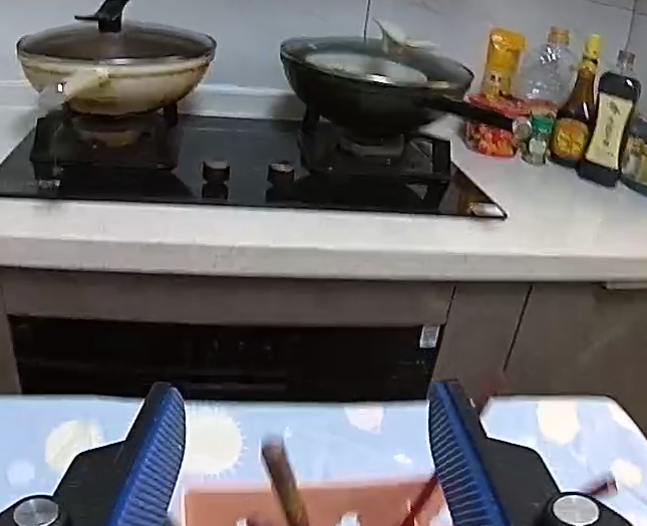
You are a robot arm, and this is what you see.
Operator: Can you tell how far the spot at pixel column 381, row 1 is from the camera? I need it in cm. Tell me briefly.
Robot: Somewhere near 117.4 centimeters.
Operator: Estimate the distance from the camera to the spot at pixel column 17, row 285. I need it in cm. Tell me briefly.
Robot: Approximately 70.1 centimeters.
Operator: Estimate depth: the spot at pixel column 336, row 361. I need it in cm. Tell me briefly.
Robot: 84.4 centimeters, roughly.
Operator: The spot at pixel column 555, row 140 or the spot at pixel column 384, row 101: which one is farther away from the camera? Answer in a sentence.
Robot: The spot at pixel column 555, row 140 is further.
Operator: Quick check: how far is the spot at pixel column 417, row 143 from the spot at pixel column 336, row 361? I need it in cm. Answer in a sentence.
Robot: They're about 43.2 centimeters apart.
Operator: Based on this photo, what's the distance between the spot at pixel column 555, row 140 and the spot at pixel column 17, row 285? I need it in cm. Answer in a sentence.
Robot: That's roughly 101.8 centimeters.
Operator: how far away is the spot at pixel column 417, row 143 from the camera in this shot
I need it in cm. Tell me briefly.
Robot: Somewhere near 105.9 centimeters.
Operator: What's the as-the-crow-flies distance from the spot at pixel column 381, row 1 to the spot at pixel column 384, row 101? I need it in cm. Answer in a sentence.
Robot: It's about 41.0 centimeters.
